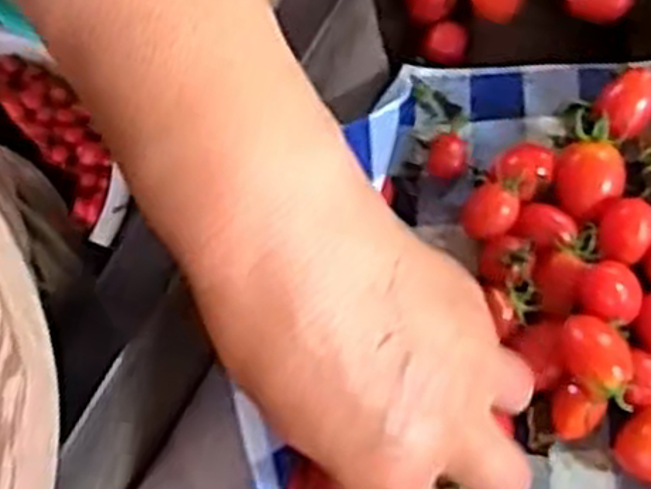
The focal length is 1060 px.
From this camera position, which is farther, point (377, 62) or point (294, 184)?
point (377, 62)

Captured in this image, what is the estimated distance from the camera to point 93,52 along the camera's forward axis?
0.292 m

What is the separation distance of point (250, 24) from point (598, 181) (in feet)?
0.612

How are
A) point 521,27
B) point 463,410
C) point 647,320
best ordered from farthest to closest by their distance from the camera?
point 521,27, point 647,320, point 463,410

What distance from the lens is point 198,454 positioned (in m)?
0.392

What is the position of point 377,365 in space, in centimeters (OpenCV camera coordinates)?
(1.6, 3.5, 31.2)

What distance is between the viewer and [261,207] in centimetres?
29.1

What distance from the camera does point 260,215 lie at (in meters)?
0.292

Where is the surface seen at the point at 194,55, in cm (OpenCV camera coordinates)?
(-3.4, -5.0, 28.8)

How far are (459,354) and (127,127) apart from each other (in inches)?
4.59

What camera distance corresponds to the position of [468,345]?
323 millimetres

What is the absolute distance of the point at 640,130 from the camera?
43.4 centimetres

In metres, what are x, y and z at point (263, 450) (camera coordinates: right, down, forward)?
(-0.019, 0.067, 0.358)

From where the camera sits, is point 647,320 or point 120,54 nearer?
point 120,54

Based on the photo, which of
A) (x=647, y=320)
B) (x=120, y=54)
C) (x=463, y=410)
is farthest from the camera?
(x=647, y=320)

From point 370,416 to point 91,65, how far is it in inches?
4.91

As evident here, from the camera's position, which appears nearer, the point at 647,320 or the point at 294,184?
the point at 294,184

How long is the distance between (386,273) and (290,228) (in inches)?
1.38

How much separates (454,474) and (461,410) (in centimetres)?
2.6

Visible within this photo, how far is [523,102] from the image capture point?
0.462 m

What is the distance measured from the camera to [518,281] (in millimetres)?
411

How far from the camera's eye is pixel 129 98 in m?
0.293

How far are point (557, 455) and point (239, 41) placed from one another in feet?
0.692
